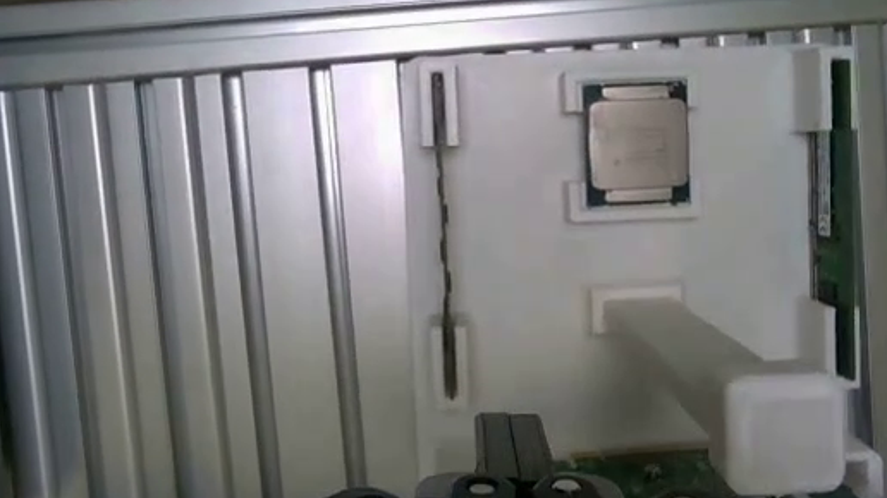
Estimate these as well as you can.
Tell me the width of the processor chip near 638,122 in the real world.

Approximately 1.7 inches.

Find the distance between the processor chip near 638,122 and the camera.

Approximately 11.3 inches.

